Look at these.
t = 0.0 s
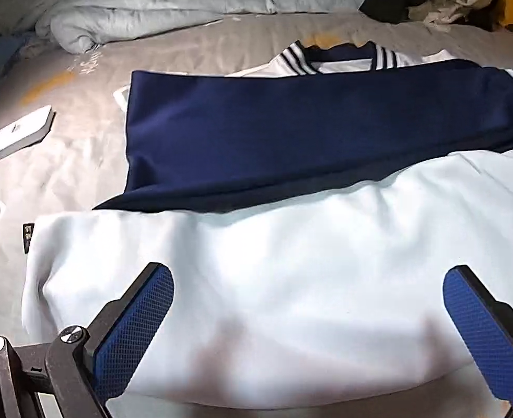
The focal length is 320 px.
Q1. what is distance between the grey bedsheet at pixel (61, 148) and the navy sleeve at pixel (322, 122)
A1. about 32.4 centimeters

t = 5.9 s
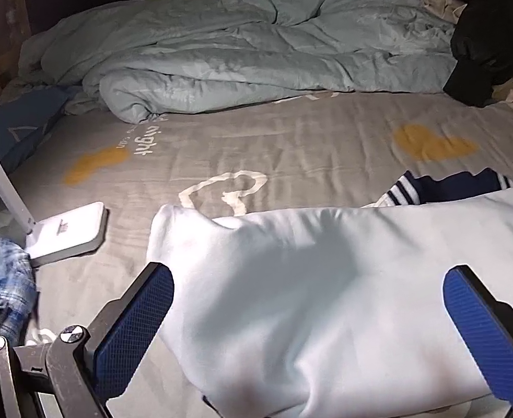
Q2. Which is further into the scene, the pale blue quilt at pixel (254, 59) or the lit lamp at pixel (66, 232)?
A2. the pale blue quilt

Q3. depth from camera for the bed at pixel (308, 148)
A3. about 48.9 centimeters

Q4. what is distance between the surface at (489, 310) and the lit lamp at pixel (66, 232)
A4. about 42.9 centimeters

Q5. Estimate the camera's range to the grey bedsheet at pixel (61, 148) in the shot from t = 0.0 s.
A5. about 35.3 centimeters

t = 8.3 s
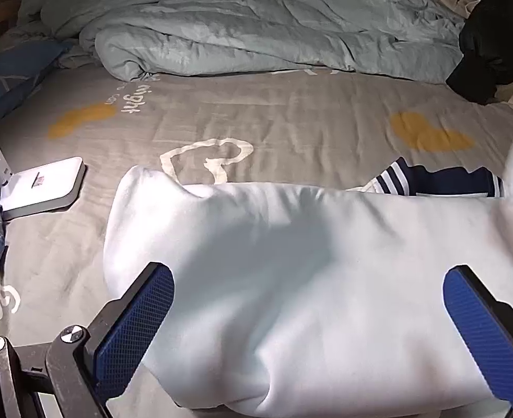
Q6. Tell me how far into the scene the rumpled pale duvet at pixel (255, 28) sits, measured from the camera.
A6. about 61.9 centimeters

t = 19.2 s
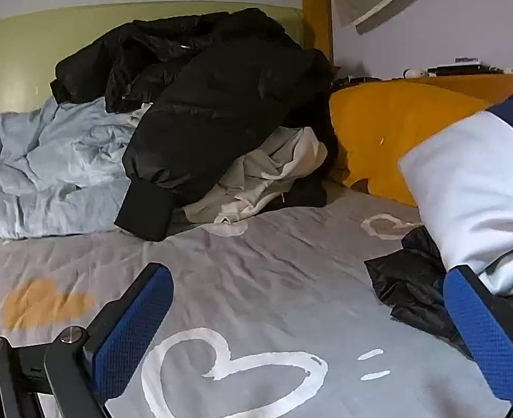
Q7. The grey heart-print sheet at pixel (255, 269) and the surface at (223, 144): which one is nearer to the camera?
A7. the grey heart-print sheet at pixel (255, 269)

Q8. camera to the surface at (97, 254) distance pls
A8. about 44.0 centimeters

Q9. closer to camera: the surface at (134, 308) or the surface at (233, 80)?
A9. the surface at (134, 308)

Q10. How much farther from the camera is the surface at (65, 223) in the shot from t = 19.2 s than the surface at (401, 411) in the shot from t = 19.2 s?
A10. about 34.8 centimeters

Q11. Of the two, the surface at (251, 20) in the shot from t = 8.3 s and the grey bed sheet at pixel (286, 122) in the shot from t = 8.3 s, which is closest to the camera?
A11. the grey bed sheet at pixel (286, 122) in the shot from t = 8.3 s

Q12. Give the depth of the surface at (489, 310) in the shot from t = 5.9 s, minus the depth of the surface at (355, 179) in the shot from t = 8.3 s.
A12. -29.2 centimeters

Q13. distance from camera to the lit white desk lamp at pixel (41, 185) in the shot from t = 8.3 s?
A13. about 33.6 centimeters

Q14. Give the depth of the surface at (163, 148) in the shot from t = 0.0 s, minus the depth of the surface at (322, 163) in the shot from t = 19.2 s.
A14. -43.9 centimeters

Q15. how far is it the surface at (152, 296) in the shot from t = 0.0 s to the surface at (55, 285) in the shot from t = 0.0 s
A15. about 12.9 centimeters

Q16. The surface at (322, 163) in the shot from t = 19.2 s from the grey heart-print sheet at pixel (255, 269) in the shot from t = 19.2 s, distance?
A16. about 43.9 centimeters

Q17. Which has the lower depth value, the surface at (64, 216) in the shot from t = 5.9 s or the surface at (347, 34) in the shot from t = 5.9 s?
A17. the surface at (64, 216) in the shot from t = 5.9 s

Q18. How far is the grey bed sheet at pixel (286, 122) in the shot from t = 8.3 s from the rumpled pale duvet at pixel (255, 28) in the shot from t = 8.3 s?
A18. about 30.5 centimeters

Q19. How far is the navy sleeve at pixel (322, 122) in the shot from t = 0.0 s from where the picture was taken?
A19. about 31.1 centimeters

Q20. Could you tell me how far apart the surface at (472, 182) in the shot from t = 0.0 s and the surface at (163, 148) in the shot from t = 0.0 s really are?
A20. about 29.1 centimeters

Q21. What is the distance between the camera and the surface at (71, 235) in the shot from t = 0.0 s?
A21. about 20.1 centimeters

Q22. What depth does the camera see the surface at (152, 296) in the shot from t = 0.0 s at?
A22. about 10.4 centimeters

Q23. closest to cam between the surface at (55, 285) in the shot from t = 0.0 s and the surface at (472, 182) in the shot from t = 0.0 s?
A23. the surface at (55, 285) in the shot from t = 0.0 s

